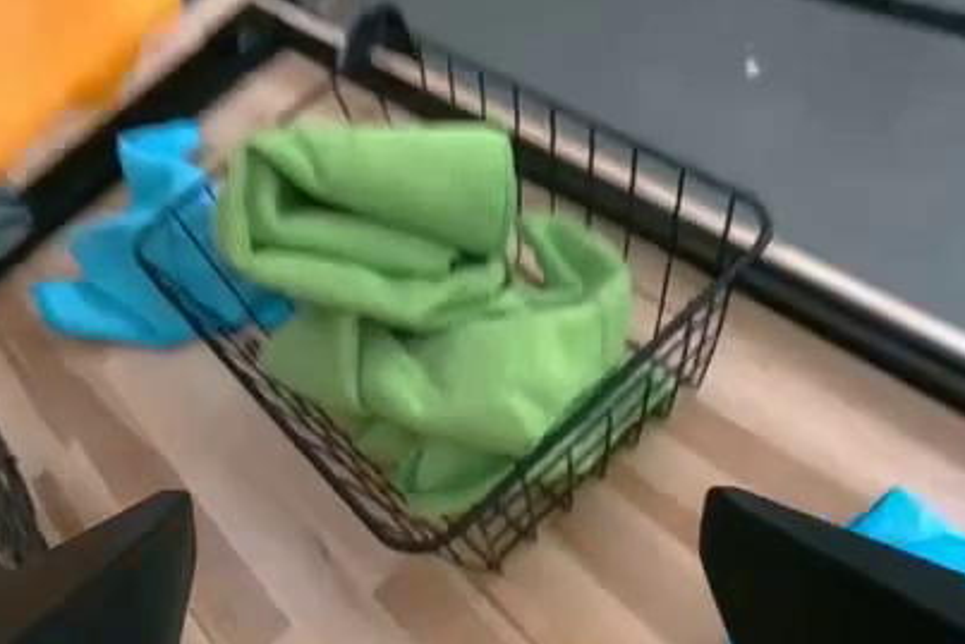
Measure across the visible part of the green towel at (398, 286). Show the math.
True size ≈ 15.8 cm
Opposite edges: (293, 389), (513, 175)
Size in pixels = √((513 - 293)² + (389 - 175)²) = 307 px
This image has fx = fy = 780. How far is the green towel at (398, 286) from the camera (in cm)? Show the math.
Depth = focal length × true size / size in pixels = 780 × 15.8 / 307 = 40.1 cm
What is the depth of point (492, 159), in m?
0.38
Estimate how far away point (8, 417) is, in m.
0.61
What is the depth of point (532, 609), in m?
0.41
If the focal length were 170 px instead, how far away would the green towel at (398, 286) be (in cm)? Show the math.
Depth = focal length × true size / size in pixels = 170 × 15.8 / 307 = 8.7 cm
